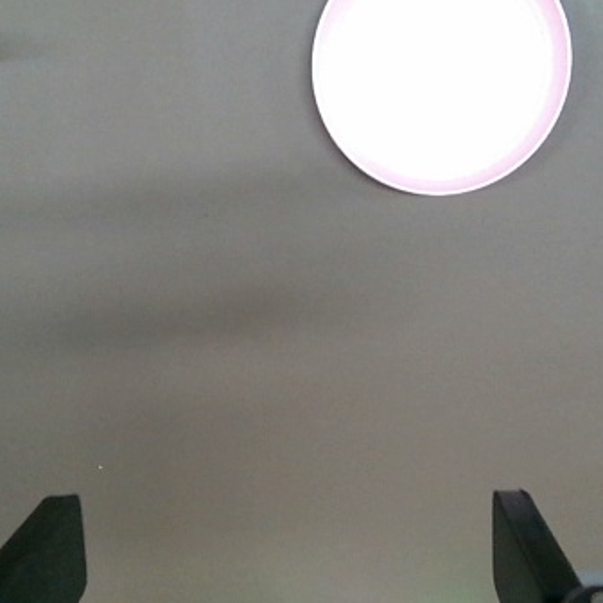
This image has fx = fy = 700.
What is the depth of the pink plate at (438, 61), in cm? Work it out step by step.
Physical size ≈ 19.9 cm
Edge pixels: (311, 61), (571, 61)
Apparent size = 571 - 311 = 260 px
Depth = focal length × physical size / apparent size = 700 × 19.9 / 260 = 53.6 cm
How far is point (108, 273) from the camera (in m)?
0.602
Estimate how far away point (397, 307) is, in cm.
60.1
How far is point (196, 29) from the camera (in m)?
0.548
